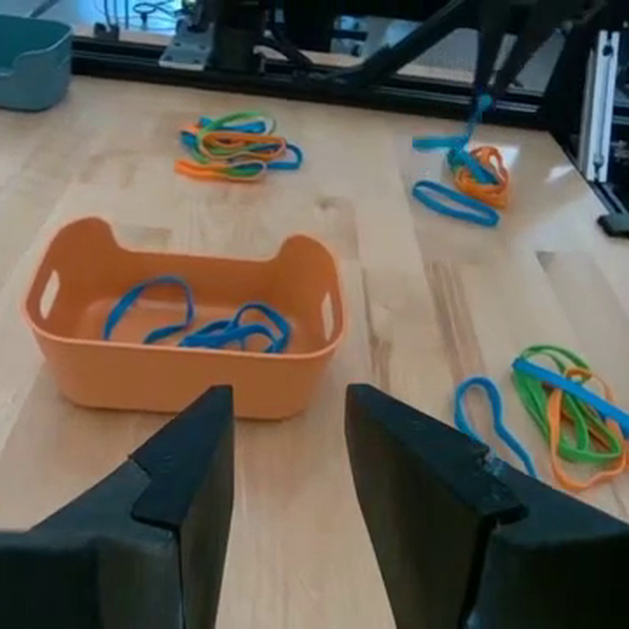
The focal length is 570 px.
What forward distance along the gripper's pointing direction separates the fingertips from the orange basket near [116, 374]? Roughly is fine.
Still 14 cm.

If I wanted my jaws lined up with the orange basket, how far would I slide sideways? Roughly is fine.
Close to 7 cm to the left.

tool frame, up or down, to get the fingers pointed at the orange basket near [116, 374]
It's down in the gripper's frame.

